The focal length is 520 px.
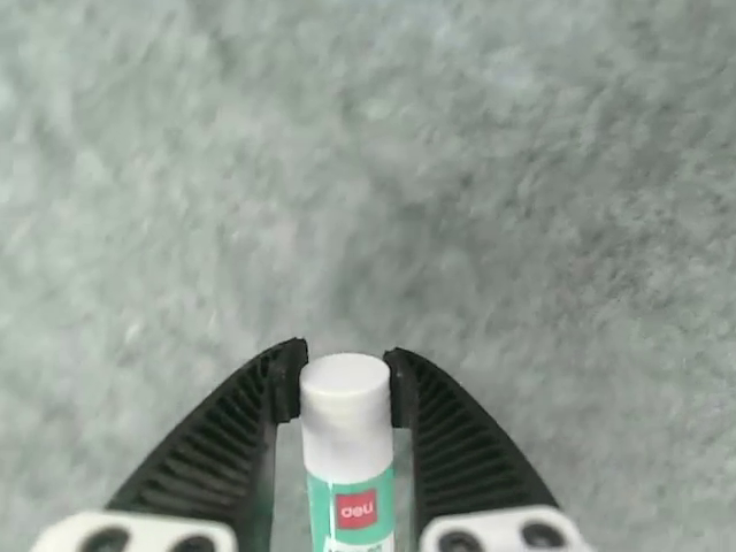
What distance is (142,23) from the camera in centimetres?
11.3

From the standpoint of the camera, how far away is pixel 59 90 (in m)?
0.117

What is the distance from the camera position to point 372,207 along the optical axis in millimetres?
129

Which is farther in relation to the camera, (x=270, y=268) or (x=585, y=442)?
(x=585, y=442)

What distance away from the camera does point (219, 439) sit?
0.304 feet

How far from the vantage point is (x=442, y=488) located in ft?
0.277

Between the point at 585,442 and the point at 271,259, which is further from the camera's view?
the point at 585,442

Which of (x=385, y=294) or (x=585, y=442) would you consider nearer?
(x=385, y=294)

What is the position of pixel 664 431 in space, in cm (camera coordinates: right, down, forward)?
(8.6, 4.7, 15.8)

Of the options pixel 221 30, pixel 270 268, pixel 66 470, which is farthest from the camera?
pixel 66 470

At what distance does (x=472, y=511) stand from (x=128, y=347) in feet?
0.342

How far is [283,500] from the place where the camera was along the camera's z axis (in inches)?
6.44

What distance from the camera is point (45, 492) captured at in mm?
159

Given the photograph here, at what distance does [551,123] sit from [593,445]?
0.322ft

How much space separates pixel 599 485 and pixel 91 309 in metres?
0.159

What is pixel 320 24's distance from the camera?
11.4cm

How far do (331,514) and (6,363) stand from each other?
0.325ft

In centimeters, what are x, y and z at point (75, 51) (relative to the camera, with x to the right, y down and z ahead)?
(-6.7, -5.0, 11.4)

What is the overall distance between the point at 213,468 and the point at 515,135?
0.097 meters

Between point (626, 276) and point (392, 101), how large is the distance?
0.077 m

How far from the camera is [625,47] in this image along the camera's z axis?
0.118 m

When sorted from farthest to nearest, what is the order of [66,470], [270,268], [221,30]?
[66,470] > [270,268] > [221,30]

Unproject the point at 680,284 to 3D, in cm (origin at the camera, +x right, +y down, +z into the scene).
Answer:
(8.1, 0.2, 14.0)
